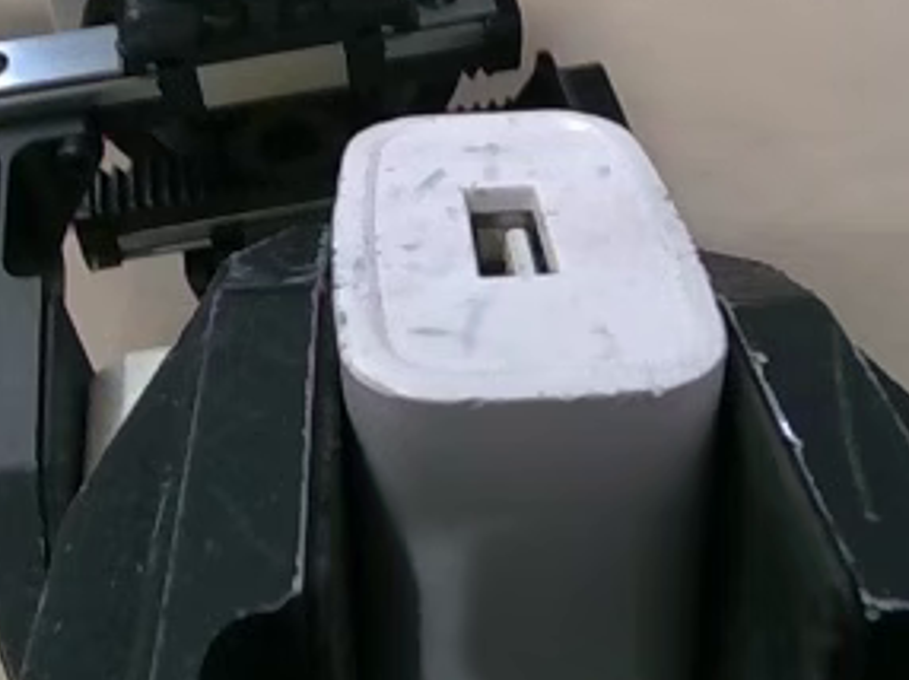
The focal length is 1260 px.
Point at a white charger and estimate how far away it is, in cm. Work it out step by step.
Pixel: (529, 332)
Edges: (373, 495), (700, 495)
Apparent size = 700 - 373 = 327 px
Physical size ≈ 1.8 cm
Depth = focal length × physical size / apparent size = 1260 × 1.8 / 327 = 6.9 cm
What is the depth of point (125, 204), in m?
0.168
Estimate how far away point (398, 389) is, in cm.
6.5
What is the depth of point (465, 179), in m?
0.083
